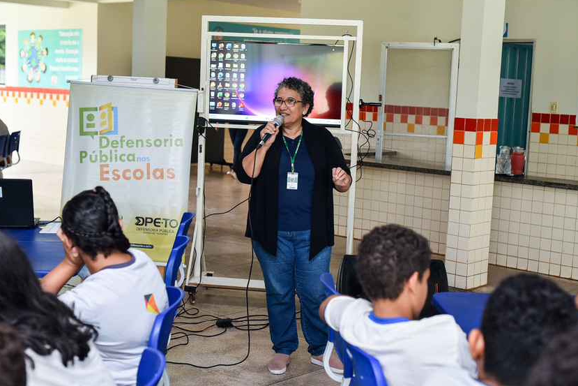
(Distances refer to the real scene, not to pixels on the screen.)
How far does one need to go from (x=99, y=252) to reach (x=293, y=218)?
1401 mm

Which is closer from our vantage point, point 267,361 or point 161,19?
point 267,361

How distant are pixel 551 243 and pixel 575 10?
233 centimetres

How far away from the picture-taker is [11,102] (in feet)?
40.0

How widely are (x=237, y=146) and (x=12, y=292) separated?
847 cm

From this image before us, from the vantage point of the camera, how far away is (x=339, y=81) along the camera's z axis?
421 centimetres

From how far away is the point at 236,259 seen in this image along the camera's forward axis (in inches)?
226

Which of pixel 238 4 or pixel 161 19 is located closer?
pixel 161 19

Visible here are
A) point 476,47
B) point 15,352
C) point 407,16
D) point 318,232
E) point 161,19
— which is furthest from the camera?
point 407,16

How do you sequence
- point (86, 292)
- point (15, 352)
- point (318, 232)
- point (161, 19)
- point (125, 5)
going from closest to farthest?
1. point (15, 352)
2. point (86, 292)
3. point (318, 232)
4. point (161, 19)
5. point (125, 5)

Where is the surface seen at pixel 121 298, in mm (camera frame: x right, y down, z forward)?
(-491, 309, 1915)

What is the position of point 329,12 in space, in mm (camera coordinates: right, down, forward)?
(462, -2065, 7470)

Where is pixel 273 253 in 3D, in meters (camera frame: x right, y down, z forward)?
(-0.08, 0.30, 3.31)

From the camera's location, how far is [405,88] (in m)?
7.20

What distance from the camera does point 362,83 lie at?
7364 millimetres

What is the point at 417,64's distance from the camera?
7073 mm

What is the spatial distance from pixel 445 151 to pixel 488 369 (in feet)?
18.8

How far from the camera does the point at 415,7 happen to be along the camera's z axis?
696cm

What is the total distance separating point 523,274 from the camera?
4.58ft

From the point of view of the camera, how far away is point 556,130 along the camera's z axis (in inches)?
258

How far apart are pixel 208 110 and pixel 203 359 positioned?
5.45ft

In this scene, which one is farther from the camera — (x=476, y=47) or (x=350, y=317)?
(x=476, y=47)

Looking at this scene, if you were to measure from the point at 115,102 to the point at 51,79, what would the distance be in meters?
7.85
